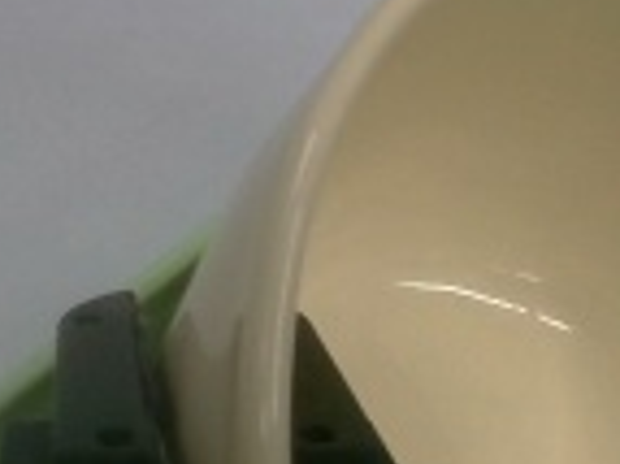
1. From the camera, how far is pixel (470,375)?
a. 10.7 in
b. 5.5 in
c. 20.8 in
b
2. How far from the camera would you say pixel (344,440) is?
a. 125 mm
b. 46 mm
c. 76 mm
c
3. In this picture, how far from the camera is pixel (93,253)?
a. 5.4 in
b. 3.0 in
a
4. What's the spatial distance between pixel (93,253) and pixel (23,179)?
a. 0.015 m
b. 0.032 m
a
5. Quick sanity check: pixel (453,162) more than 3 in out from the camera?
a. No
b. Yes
b
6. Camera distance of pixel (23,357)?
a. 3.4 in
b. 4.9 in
b
